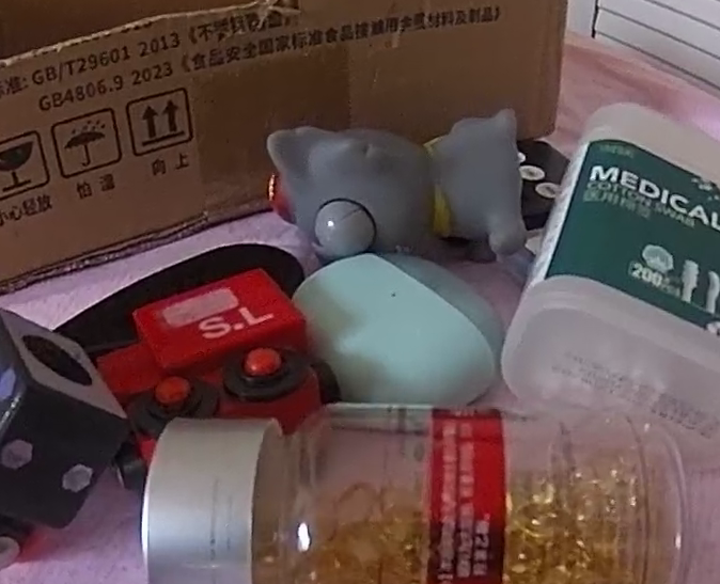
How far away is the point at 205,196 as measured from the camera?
0.876 feet

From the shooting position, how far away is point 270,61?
9.92 inches

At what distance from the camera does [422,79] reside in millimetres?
282

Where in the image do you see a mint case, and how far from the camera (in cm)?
(400, 327), 19.2 cm

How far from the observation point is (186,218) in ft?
0.88

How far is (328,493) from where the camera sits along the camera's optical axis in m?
0.12

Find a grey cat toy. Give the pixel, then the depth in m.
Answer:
(388, 183), 0.221 m

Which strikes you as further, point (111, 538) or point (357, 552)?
point (111, 538)

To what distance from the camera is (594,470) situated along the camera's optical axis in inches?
4.99

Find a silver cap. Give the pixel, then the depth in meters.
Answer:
[212, 524], 0.125 meters

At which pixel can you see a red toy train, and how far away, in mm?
(208, 356), 175 mm

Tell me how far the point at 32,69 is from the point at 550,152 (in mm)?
194

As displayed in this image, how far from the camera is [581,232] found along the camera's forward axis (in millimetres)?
176

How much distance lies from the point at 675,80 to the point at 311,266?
0.923ft

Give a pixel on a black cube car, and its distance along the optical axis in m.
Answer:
(14, 420), 0.136 m

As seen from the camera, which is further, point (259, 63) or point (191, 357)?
point (259, 63)

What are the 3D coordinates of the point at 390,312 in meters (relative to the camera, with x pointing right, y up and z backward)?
(0.007, -0.005, -0.197)

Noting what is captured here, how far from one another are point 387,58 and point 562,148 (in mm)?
97

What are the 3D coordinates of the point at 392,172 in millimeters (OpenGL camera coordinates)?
(9, 34, -221)

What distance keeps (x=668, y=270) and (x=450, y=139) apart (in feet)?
0.28

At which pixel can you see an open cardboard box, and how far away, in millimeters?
[229, 87], 250 millimeters

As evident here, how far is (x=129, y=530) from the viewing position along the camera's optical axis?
6.64 inches

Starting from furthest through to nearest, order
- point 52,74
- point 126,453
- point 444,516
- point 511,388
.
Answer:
point 52,74 > point 511,388 > point 126,453 > point 444,516
